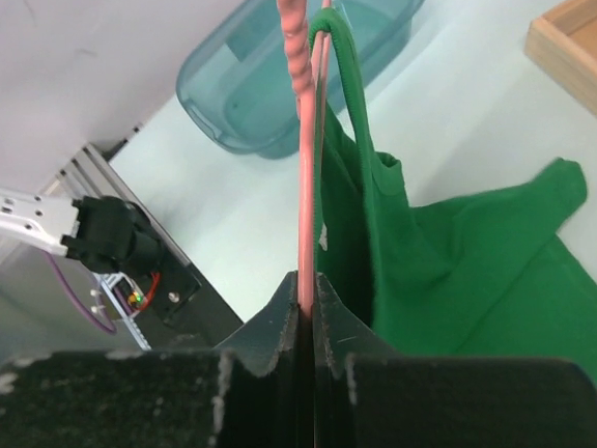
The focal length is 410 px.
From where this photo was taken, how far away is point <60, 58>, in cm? Maybe 66.6 cm.
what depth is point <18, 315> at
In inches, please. It's roughly 26.3 in from the lens.
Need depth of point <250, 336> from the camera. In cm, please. The camera is 8.8 cm from point <250, 336>.
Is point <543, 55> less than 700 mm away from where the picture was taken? yes
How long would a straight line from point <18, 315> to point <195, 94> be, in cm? ~46.4 cm
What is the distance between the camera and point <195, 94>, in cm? About 62.8 cm from the camera.
